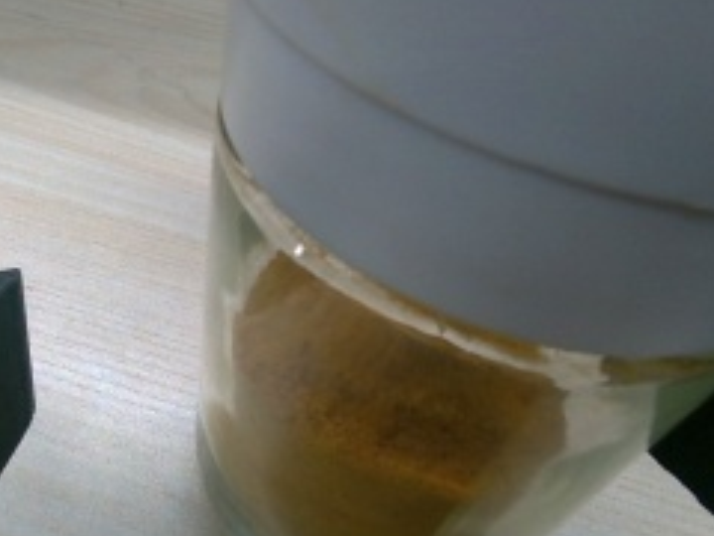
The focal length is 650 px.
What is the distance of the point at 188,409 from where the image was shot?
0.141m

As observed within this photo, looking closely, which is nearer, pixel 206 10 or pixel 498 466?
pixel 498 466

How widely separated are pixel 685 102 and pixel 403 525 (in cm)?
6.5

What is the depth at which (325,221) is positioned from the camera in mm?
67

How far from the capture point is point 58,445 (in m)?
0.129

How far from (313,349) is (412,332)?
0.013m

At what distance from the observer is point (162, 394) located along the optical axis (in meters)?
0.143

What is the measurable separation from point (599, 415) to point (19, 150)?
178 millimetres

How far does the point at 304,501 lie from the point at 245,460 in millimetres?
11

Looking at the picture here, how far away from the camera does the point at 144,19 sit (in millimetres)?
253

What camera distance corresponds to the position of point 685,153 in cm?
5.0

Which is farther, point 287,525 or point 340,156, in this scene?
point 287,525

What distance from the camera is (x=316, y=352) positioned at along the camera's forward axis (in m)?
0.076

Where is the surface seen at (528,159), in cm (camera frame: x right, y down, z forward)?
(1.3, -0.9, 5.3)

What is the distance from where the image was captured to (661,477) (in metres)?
0.159

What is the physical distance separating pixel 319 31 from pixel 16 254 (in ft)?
0.445

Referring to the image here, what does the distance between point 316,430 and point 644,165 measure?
0.164ft

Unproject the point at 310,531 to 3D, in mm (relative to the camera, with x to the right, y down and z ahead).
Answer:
(-7, 40, 100)

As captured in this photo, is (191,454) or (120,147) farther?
(120,147)

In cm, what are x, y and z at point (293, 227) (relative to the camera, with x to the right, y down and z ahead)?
(-0.7, -0.4, 7.0)

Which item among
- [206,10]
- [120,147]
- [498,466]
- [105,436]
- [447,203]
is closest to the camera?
[447,203]

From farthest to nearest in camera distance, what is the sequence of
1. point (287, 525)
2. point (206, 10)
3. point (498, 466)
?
point (206, 10), point (287, 525), point (498, 466)

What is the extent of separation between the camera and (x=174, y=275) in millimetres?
166
